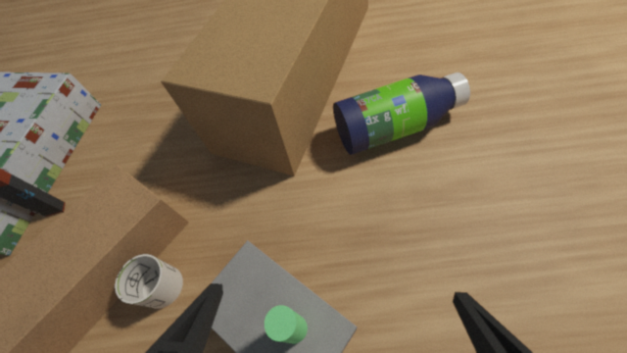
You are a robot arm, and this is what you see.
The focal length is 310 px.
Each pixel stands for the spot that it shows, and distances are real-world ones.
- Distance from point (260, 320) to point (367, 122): 16.4 cm
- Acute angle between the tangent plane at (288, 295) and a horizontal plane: 0°
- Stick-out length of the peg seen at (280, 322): 4.4 cm
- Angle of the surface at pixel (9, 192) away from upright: 0°
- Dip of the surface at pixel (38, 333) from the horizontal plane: 90°
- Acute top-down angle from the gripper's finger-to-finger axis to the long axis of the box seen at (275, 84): 72°
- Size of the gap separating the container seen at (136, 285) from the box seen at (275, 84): 10.6 cm
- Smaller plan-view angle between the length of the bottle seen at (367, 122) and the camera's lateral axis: 19°
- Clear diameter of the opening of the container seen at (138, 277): 3.1 cm
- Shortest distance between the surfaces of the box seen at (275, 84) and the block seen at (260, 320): 7.3 cm
